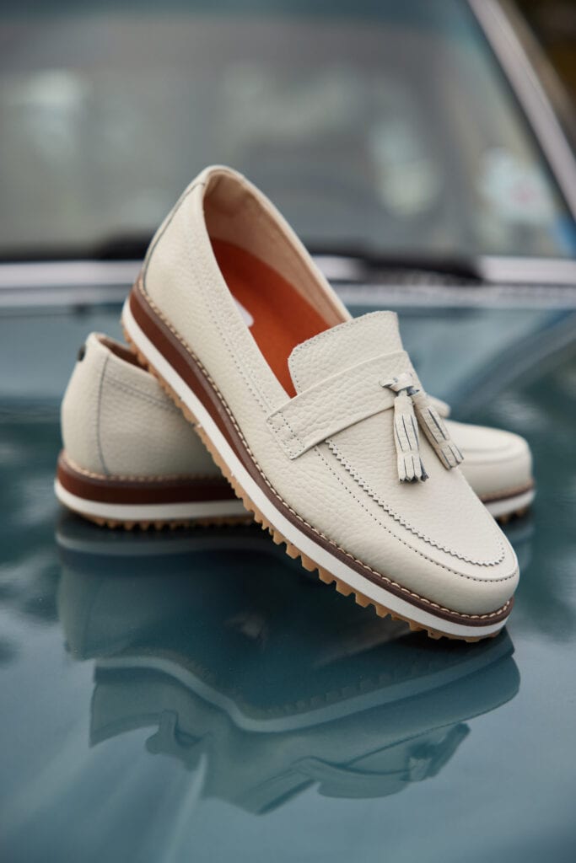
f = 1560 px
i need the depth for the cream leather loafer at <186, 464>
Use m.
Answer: 0.838 m
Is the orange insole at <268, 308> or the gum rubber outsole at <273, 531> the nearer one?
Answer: the gum rubber outsole
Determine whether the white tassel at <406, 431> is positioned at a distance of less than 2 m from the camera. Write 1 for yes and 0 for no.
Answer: 1
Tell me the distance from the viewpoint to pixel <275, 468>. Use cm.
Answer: 75.1 cm
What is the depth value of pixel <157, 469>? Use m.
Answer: 0.837 m
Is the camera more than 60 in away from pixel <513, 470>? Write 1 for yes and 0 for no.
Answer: 0
